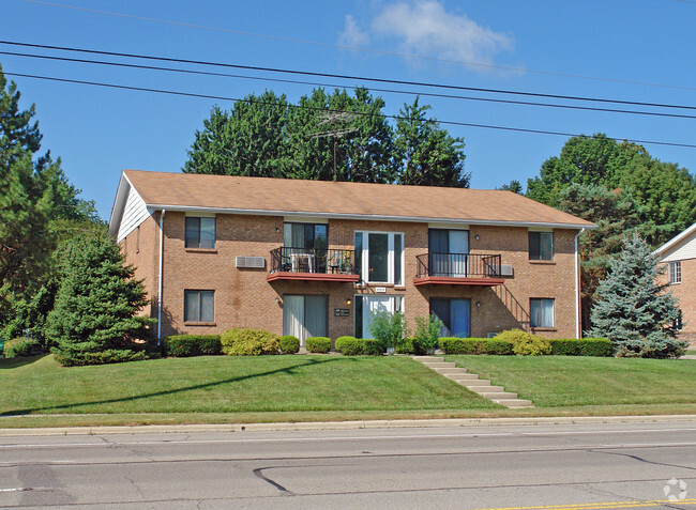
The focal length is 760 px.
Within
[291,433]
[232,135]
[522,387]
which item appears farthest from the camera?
[232,135]

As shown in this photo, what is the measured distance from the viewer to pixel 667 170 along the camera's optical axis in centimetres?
6919

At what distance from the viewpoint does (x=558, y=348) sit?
3147 cm

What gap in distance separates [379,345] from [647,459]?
676 inches

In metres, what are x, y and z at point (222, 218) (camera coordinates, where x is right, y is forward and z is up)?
(-5.15, 31.05, 1.49)

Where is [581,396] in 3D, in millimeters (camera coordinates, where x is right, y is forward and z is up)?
(7111, 23047, -4296)

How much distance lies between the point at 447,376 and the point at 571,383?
4.00 m

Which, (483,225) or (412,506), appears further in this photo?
(483,225)

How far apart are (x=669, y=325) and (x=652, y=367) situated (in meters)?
7.44

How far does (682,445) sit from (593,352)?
60.5 ft

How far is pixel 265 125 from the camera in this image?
58.5 meters

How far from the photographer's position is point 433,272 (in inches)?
1293

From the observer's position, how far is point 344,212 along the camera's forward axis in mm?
31922

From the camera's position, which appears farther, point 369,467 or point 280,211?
point 280,211

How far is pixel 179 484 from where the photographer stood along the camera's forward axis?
31.7 feet

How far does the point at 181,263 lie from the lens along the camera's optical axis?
30438mm

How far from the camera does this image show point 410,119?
53094 millimetres

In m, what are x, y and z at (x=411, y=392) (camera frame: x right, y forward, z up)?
(1.88, 22.33, -4.07)

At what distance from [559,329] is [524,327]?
1.90m

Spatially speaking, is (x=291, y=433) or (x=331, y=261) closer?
(x=291, y=433)

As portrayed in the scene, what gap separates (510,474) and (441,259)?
2265cm

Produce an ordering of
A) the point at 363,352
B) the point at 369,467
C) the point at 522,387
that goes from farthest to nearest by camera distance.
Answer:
the point at 363,352
the point at 522,387
the point at 369,467

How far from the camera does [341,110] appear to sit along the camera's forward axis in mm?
56688
